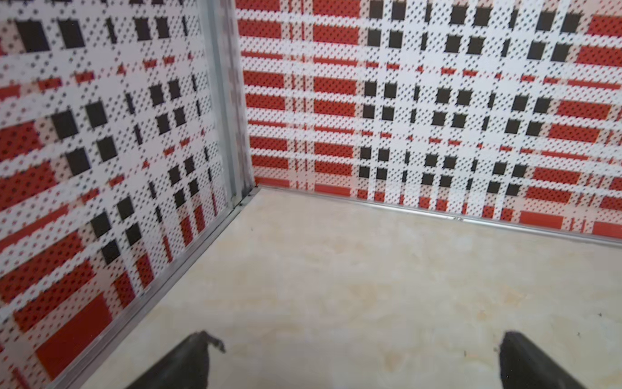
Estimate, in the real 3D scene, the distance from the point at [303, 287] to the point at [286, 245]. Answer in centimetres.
~7.9 cm
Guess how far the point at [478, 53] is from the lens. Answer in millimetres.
The camera is 382 mm from the point at [478, 53].
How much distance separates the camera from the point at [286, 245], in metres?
0.423 m or so.
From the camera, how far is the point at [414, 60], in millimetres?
411 mm.
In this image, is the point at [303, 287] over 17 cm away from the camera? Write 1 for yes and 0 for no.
1
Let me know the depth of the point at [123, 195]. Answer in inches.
Estimated at 14.7 in.
